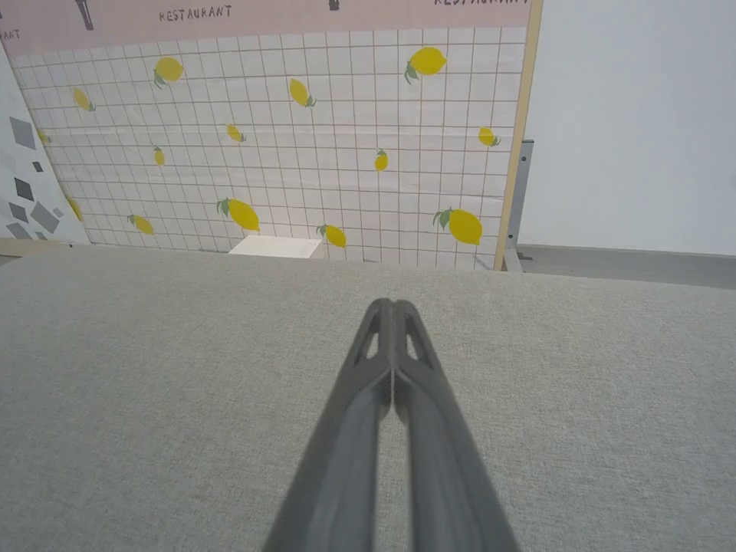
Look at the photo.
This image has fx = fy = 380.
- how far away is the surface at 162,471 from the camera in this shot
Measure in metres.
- approximately 0.232 metres
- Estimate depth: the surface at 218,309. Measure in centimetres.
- approximately 37.6 centimetres
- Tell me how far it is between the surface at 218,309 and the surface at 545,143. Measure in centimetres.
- approximately 89.1 centimetres
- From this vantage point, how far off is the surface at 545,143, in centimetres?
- approximately 93.2 centimetres
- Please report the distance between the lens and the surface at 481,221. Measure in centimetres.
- approximately 88.8 centimetres
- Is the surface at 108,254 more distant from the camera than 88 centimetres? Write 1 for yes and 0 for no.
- 0
